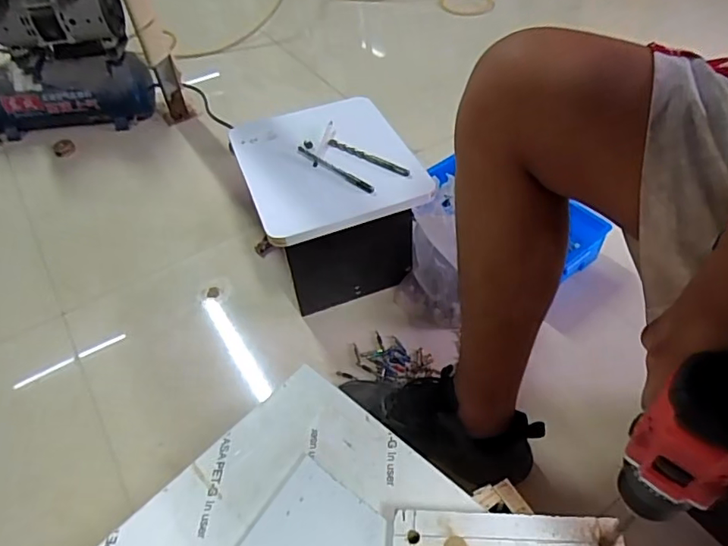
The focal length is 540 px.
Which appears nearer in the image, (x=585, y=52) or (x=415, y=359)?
(x=585, y=52)

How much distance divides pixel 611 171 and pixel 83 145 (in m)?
1.244

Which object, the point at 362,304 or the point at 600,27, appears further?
the point at 600,27

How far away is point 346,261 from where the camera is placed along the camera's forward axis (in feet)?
2.942

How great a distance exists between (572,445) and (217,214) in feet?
2.664

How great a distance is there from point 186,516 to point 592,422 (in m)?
0.556

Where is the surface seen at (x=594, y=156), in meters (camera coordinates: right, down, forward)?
(0.212, -0.107, 0.481)

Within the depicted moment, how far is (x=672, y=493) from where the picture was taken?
0.302 m

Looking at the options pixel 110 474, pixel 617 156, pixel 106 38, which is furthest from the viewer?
pixel 106 38

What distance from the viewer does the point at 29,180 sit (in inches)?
47.18

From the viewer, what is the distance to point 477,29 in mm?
1698

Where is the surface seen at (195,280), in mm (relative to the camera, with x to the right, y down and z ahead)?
(-313, 14, 1021)

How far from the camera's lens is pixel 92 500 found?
77.1 centimetres

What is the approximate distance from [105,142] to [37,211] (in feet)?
0.963

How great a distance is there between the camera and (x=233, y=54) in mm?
1576

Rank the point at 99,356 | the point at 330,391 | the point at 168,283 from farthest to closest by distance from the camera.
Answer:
the point at 168,283 → the point at 99,356 → the point at 330,391

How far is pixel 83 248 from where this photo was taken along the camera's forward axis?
1.063 metres

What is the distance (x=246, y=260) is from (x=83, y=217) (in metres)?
0.359

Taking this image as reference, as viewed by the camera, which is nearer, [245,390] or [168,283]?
[245,390]

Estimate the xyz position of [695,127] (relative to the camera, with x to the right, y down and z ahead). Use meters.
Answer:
(0.277, -0.121, 0.432)

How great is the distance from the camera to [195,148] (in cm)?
130.3

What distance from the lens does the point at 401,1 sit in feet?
5.773

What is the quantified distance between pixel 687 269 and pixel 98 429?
809mm
